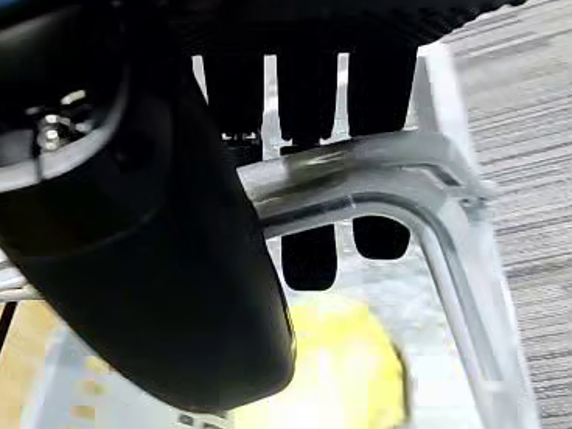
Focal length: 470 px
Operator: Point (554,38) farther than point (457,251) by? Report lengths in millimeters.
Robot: 808
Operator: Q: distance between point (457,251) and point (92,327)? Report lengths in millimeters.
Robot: 70
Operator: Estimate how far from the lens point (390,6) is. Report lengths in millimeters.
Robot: 61
